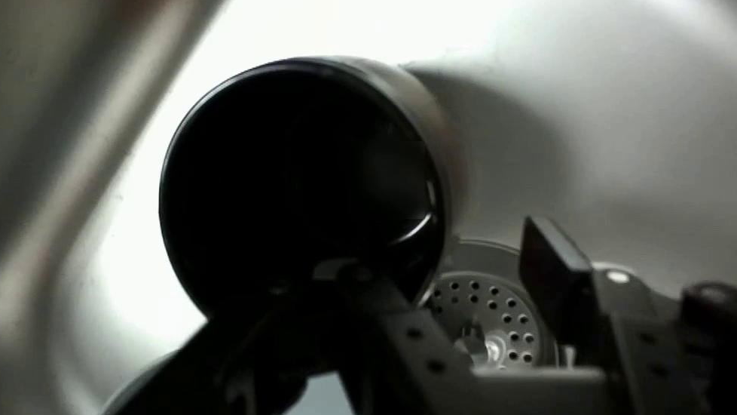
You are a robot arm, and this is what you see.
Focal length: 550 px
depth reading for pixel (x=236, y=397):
0.092 metres
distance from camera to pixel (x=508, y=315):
0.257 metres
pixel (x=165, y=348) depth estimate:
0.296 metres
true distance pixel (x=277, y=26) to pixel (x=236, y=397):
0.198 metres
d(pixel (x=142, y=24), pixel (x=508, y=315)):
0.221 metres
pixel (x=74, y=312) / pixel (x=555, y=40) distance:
0.282 metres
